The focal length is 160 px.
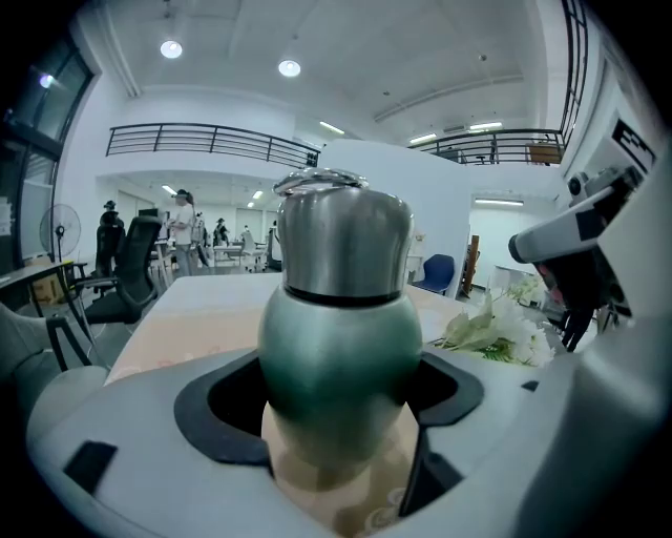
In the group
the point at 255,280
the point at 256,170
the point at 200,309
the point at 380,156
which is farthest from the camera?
the point at 256,170

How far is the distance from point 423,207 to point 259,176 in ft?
12.818

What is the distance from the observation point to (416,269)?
236.4cm

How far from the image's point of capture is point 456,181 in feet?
5.777

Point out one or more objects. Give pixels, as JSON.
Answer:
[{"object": "steel lid", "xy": [342, 236]}]

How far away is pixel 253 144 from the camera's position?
326.2cm

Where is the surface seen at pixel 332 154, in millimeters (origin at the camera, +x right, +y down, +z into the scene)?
(-119, -3100, 3719)

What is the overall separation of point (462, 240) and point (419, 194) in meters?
0.948

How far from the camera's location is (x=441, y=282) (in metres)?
2.010

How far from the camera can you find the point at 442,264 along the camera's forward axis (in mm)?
2029

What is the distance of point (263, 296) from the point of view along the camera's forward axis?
317mm

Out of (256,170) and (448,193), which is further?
(256,170)

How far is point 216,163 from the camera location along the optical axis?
111.92 inches

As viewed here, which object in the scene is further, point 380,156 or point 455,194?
point 380,156

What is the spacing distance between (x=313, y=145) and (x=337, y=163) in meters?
3.587

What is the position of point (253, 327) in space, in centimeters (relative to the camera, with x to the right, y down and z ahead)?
(-12.2, 8.4, 20.9)

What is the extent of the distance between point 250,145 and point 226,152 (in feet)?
2.143

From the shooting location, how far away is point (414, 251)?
2.336 metres
